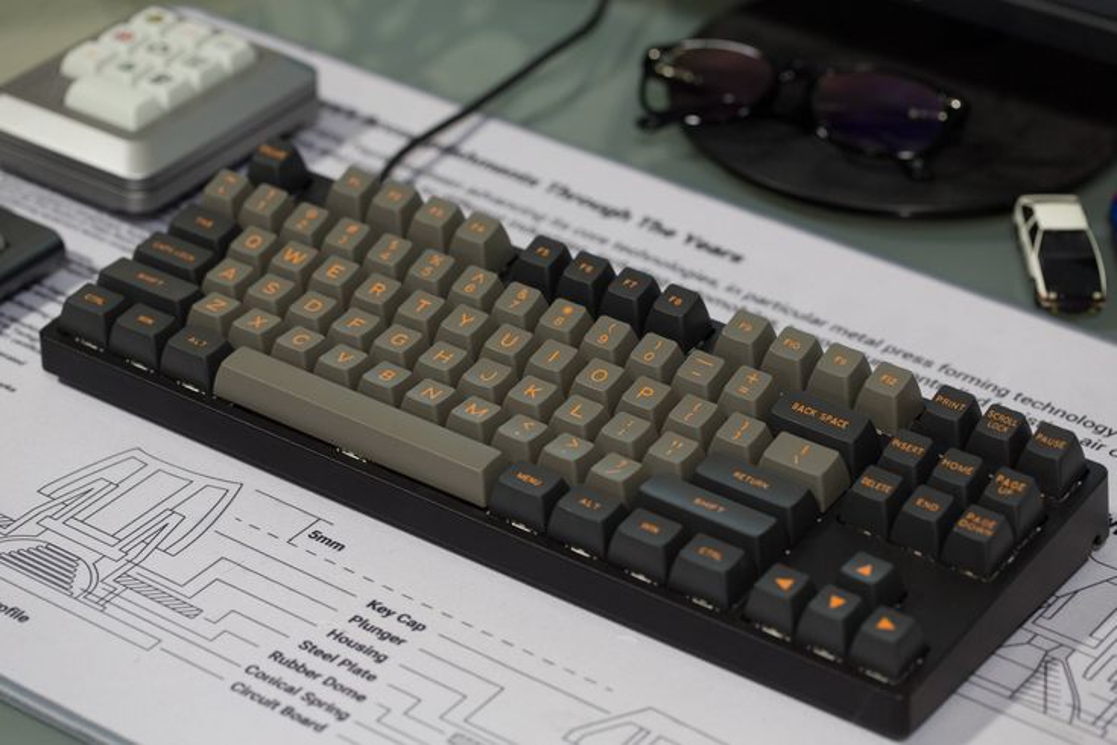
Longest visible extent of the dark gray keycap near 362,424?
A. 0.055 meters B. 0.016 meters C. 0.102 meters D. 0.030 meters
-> C. 0.102 meters
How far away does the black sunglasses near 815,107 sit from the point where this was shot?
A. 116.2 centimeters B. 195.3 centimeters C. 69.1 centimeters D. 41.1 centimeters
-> A. 116.2 centimeters
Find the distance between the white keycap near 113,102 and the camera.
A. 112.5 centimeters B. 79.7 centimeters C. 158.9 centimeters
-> A. 112.5 centimeters
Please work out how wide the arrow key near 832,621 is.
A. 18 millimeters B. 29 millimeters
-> A. 18 millimeters
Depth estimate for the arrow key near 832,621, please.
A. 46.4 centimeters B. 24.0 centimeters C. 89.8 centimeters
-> C. 89.8 centimeters
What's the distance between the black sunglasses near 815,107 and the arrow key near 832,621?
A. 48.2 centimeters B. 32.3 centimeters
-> B. 32.3 centimeters
